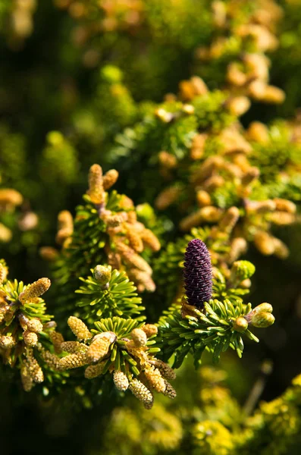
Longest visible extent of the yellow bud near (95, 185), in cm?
2.4 centimetres.
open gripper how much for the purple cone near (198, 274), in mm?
15 millimetres.
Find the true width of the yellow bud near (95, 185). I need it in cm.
0.8 centimetres.
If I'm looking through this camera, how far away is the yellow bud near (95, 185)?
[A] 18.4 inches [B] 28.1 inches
[A]
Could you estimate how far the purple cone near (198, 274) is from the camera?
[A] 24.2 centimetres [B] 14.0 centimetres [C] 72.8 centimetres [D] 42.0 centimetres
[D]
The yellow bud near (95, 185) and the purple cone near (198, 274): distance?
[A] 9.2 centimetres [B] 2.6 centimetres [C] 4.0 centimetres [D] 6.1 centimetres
[A]
